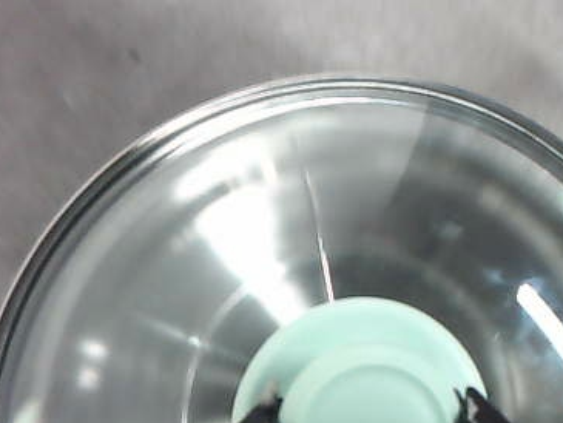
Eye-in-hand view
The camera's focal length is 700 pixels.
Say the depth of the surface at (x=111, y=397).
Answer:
6.8 inches
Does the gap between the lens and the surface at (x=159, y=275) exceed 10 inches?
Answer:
no
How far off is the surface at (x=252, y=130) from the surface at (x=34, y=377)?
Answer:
2.9 inches
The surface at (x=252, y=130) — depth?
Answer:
6.7 inches
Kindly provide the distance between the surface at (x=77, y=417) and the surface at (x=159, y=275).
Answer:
1.5 inches
